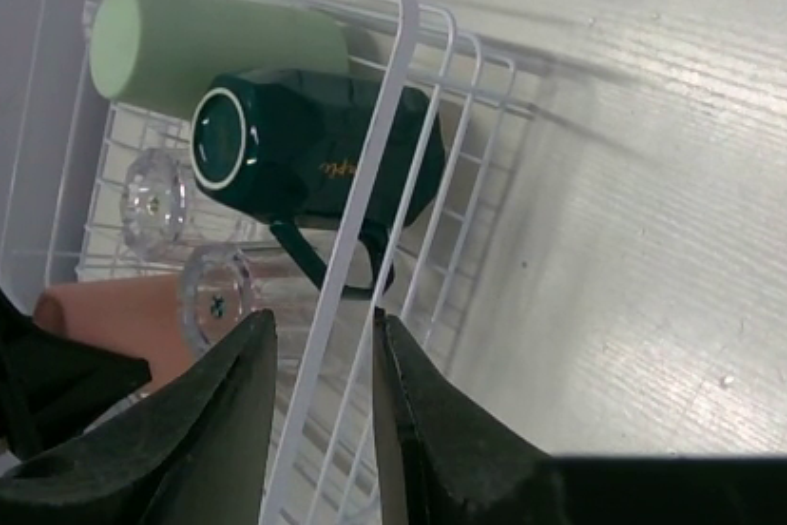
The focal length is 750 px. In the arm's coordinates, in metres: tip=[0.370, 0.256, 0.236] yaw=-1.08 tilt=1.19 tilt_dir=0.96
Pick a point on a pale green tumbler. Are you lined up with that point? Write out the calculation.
Pale green tumbler: at (210, 50)
Going straight down, the gripper lands at: (757, 318)
Offset right in the picture ≈ -0.218 m
Offset up in the picture ≈ 0.138 m
Picture right, in the arm's axes = (cos(yaw), sin(yaw)) = (cos(-1.08), sin(-1.08)) = (0.471, -0.882)
Picture up, in the arm's axes = (-sin(yaw), cos(yaw)) = (0.882, 0.471)
Move = offset right * picture right + offset up * picture up = -0.218 * (0.471, -0.882) + 0.138 * (0.882, 0.471) = (0.019, 0.257) m
New position = tip + move = (0.370, 0.256) + (0.019, 0.257) = (0.389, 0.513) m
Length of the move = sqrt(0.019^2 + 0.257^2) = 0.258 m
Lined up (within 0.02 m)? 0.258 >= 0.02, so no
